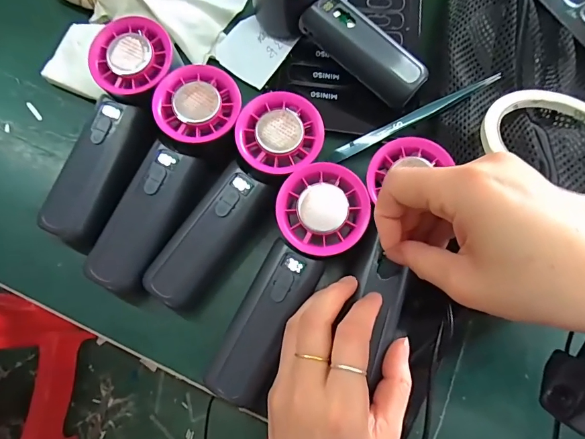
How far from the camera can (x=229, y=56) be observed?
1.042ft

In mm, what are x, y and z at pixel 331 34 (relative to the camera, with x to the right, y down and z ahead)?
(29, -141, 291)

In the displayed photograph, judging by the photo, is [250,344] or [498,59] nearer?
[250,344]

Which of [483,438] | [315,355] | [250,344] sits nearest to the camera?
[315,355]

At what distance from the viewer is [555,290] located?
0.497 ft

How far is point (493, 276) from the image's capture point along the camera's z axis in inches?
6.50

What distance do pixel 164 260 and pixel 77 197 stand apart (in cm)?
7.5

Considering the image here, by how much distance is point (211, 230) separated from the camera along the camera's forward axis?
0.25 meters

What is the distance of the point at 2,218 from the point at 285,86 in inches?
9.38

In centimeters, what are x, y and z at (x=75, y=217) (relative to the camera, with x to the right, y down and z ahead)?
(-14.6, -0.2, 25.7)

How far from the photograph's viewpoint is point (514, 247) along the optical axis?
156 millimetres

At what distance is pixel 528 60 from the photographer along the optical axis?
295 mm

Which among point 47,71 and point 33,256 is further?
point 47,71

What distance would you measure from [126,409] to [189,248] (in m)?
0.83

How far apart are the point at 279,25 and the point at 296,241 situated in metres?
0.19

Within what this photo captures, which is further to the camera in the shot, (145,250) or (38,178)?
(38,178)

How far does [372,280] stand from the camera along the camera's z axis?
0.793 ft

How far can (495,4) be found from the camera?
0.961 feet

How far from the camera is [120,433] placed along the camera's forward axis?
2.852 feet

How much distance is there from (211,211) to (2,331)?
631 mm

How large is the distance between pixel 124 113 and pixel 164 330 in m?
0.15

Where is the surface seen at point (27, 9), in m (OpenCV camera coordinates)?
(-0.230, -0.183, 0.333)

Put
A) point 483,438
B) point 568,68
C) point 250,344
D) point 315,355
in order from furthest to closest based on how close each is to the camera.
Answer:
point 568,68 → point 483,438 → point 250,344 → point 315,355
